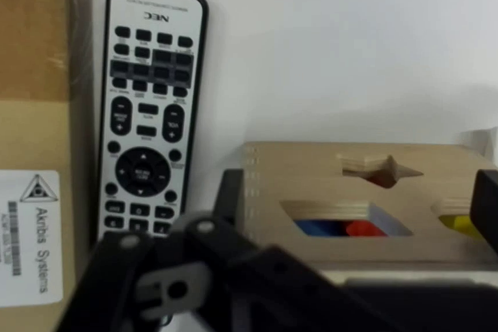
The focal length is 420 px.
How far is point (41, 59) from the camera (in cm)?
18.3
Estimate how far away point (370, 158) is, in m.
0.232
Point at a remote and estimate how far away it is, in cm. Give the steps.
Position in the image: (153, 96)
Opposite edges: (102, 107), (196, 112)
Size in the image = sqrt((196 - 102)**2 + (112 - 107)**2) = 94 px
Actual size ~ 4.7 cm
Depth = focal length * actual size / size in the image = 420 * 4.7 / 94 = 21.0 cm
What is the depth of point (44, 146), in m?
0.194
